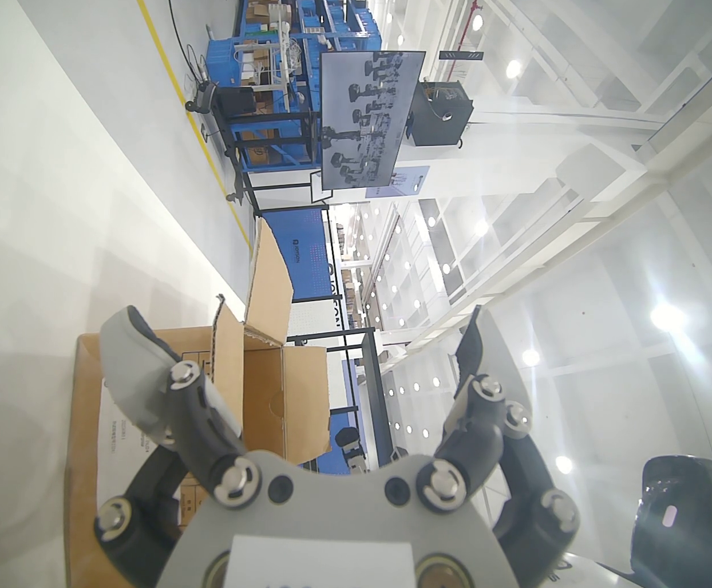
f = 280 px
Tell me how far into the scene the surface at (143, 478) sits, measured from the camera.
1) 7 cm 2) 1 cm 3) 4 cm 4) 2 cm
1) 7 cm
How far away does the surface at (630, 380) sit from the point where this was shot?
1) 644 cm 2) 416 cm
2) 416 cm
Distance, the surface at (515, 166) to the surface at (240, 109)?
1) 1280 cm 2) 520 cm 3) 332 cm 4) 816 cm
3) 332 cm
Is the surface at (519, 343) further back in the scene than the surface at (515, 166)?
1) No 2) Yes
2) Yes
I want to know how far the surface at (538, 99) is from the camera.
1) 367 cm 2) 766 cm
1) 367 cm
